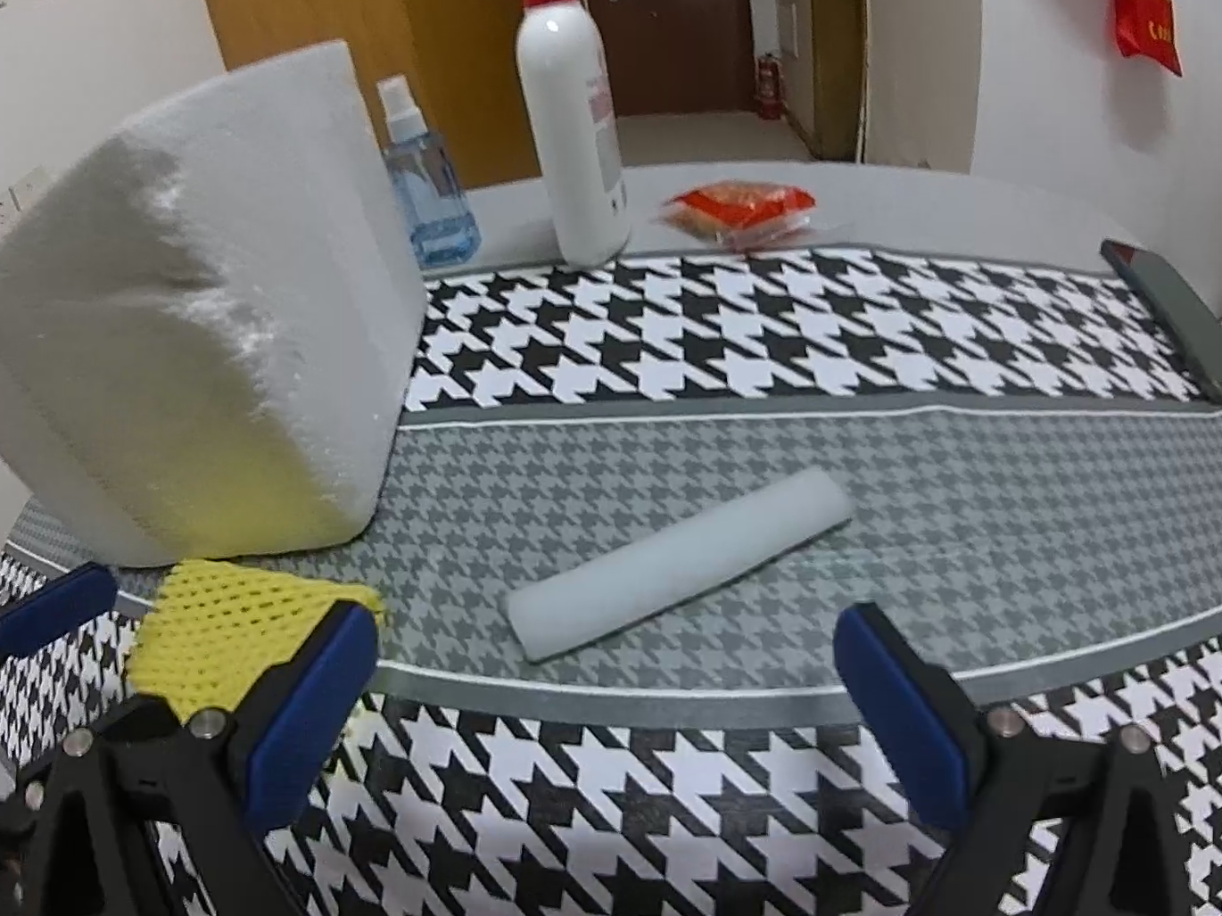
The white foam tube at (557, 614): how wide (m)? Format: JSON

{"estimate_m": 0.021}

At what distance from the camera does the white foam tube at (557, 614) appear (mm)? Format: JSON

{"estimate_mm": 148}

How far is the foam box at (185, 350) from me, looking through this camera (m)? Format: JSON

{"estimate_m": 0.115}

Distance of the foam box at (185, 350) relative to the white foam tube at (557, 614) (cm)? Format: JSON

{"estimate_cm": 12.9}

